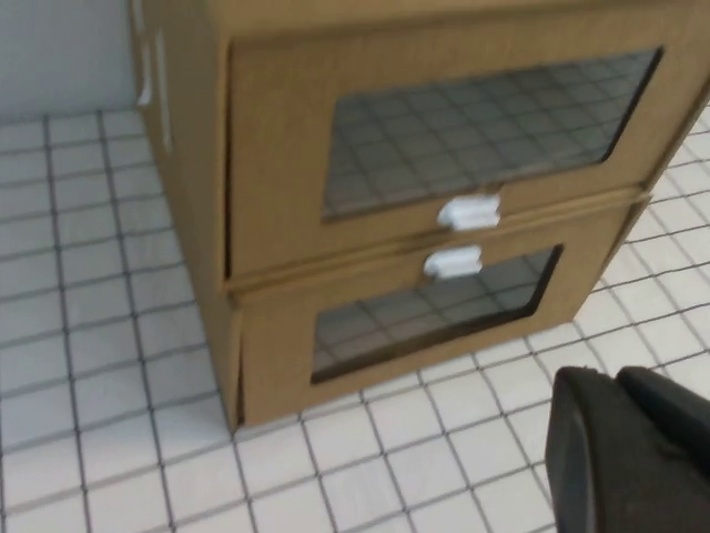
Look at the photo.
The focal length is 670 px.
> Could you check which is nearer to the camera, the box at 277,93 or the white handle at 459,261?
Pretty sure it's the box.
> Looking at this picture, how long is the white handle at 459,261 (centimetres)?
3.5 cm, roughly.
